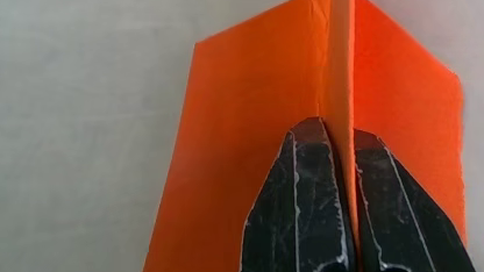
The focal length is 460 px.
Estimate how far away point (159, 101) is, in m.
0.123
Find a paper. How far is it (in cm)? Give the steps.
Position in the image: (314, 56)
Endpoints: (190, 73), (459, 136)
Apparent span = √((459 - 190)² + (136 - 73)²) = 276 px
Actual span ≈ 7.1 cm
Depth = focal length · actual span / apparent span = 460 · 7.1 / 276 = 11.8 cm
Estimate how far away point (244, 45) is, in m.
0.126
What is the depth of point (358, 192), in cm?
6.9
